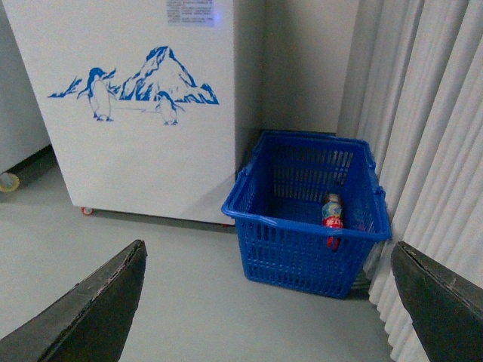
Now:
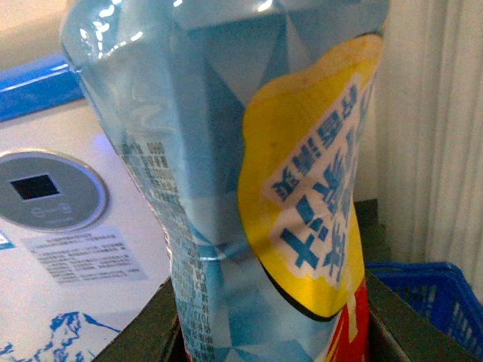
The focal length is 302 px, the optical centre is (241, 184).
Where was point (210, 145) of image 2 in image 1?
out of view
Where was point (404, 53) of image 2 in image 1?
out of view
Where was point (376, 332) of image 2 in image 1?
on the gripper
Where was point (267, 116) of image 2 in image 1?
out of view
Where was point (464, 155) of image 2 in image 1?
out of view
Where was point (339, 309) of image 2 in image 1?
moved
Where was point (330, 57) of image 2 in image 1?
out of view
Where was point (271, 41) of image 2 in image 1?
out of view
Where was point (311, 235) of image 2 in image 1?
out of view
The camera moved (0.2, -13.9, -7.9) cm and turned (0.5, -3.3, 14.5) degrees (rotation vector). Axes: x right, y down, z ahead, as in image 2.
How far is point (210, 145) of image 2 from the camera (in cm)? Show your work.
Same point in image 1: out of view, so can't triangulate
Depth ≈ 5.3 cm
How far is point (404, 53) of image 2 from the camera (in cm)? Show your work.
Same point in image 1: out of view, so can't triangulate
Depth ≈ 50.9 cm
